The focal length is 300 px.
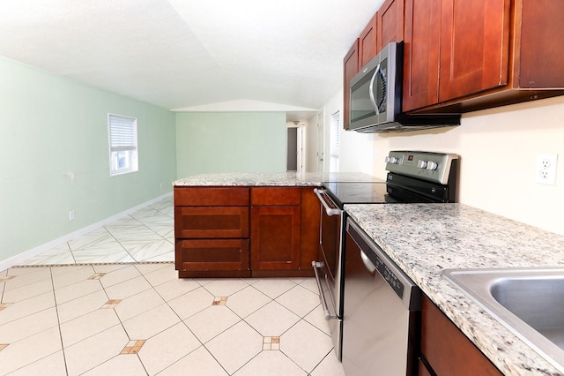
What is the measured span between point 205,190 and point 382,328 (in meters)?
1.82

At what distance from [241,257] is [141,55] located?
99.7 inches

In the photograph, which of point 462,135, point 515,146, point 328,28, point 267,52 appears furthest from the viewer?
point 267,52

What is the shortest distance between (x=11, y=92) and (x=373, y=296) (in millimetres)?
3683

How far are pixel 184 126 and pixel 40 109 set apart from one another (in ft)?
12.8

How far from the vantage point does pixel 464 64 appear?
984 mm

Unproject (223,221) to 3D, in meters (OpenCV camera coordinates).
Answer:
(-0.49, 0.28, 2.47)

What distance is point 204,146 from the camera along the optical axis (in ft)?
23.2

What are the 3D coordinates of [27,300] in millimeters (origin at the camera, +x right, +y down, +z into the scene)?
(-1899, 839, 2227)

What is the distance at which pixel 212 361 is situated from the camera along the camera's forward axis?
161 cm

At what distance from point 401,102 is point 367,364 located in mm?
1201

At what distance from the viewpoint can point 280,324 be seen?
6.37 feet

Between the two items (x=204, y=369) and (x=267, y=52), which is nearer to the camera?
(x=204, y=369)

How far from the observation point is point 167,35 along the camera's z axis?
2967mm

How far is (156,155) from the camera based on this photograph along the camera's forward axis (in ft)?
20.2

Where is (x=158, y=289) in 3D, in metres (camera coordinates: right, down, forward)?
(-1.01, 0.83, 2.43)

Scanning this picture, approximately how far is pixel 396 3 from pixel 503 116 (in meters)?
0.80

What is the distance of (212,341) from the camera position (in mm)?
1778

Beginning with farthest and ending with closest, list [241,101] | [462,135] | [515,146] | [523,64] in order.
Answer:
[241,101] > [462,135] > [515,146] > [523,64]

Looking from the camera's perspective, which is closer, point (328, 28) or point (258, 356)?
point (258, 356)

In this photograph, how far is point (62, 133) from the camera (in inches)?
140

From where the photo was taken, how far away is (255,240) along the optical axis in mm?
2492

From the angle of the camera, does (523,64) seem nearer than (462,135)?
Yes
